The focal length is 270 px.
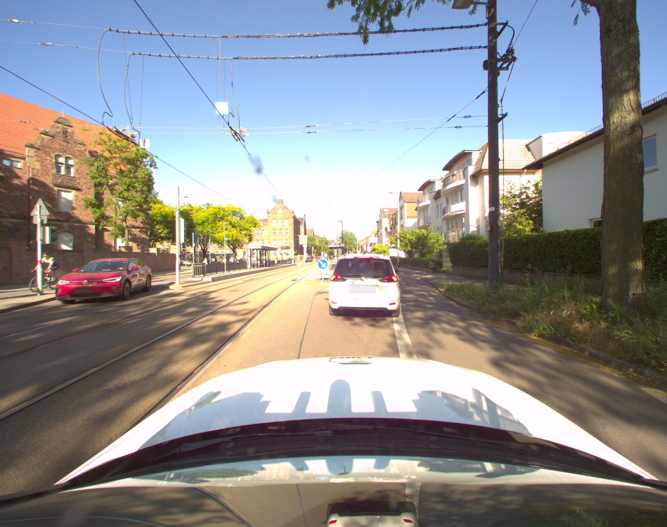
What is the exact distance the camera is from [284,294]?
37.5 feet

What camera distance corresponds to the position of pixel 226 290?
13.4 metres

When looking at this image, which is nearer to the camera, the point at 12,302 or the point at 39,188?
the point at 12,302

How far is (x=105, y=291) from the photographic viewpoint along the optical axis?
1057cm

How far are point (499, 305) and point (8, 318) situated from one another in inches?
521

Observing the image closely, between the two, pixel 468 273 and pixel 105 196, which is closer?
pixel 468 273

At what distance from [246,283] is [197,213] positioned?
44.6 m

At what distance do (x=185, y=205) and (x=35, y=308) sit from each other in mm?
70458

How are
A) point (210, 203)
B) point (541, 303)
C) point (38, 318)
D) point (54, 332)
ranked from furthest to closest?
point (210, 203) → point (38, 318) → point (54, 332) → point (541, 303)

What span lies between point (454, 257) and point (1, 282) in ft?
87.0

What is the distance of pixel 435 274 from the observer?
2027 centimetres

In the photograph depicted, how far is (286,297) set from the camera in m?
10.4

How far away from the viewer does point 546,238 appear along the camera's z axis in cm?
989

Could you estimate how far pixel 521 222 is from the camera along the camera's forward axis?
59.4 ft

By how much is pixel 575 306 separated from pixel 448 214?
24143mm

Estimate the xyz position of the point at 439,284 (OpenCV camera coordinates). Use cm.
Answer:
(531, 102, 1305)

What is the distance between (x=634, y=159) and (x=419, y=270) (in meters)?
21.3

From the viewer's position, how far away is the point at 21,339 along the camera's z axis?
231 inches

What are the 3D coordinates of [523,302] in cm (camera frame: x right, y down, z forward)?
(426, 87, 579)

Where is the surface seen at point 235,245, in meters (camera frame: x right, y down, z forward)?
(-19.07, -3.56, 53.88)

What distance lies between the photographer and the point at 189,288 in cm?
1461

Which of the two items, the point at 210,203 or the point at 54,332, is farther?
the point at 210,203

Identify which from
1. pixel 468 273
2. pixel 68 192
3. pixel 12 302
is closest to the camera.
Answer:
pixel 12 302
